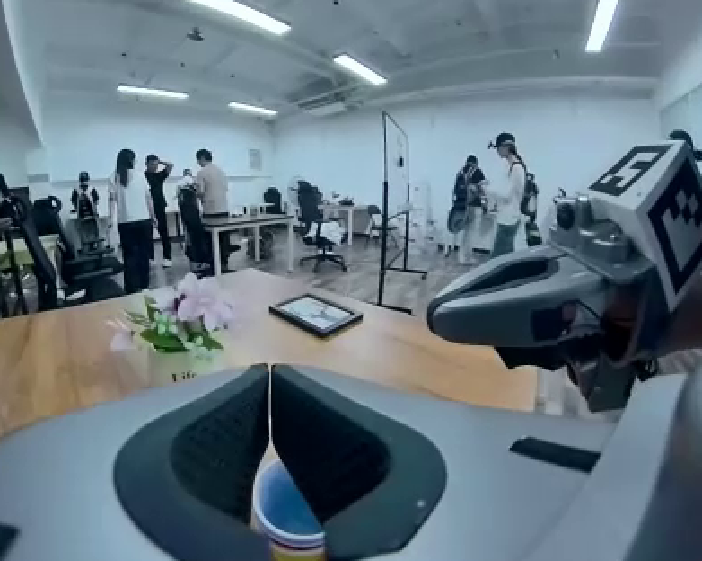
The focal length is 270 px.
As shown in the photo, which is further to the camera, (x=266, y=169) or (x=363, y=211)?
(x=266, y=169)

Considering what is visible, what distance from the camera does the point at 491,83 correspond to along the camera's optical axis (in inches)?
161.39

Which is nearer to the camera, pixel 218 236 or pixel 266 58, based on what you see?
pixel 218 236

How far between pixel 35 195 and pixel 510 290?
597.5cm

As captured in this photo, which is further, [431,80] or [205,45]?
[431,80]

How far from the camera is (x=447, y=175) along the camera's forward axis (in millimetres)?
5036

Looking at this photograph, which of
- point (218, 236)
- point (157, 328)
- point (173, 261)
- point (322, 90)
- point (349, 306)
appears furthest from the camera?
point (322, 90)

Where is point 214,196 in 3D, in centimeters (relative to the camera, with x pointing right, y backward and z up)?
(-163.8, -290.7, 101.6)

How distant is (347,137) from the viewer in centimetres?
573.9

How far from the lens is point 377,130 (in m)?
5.43

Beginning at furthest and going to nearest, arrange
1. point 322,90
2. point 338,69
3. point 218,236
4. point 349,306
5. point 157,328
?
1. point 322,90
2. point 338,69
3. point 218,236
4. point 349,306
5. point 157,328

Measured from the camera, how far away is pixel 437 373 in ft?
1.69

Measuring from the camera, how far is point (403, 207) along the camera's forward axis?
9.847 feet

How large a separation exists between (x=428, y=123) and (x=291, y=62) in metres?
2.94

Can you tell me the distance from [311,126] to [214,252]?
16.107 feet

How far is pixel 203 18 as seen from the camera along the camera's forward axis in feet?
7.00

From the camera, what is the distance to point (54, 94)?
214.9 cm

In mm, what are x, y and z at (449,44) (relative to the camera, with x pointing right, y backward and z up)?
(2053, -3853, 3981)

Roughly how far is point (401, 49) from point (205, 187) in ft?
14.11

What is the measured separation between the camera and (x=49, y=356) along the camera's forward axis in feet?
1.09

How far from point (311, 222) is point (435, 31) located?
3.77 m

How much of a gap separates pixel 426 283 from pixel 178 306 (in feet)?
11.33

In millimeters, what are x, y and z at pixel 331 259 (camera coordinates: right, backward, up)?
(-284, -4046, 302)
